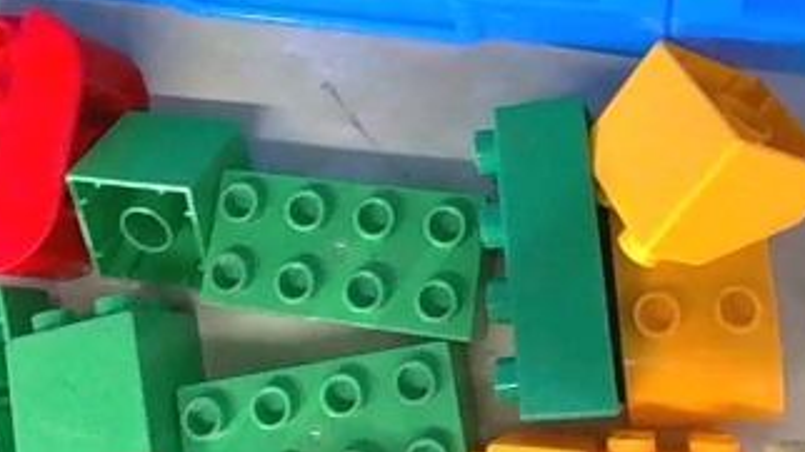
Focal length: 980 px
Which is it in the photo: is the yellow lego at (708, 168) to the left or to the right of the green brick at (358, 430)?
Right
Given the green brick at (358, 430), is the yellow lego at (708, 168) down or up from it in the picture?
Up
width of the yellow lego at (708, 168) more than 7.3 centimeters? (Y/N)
N
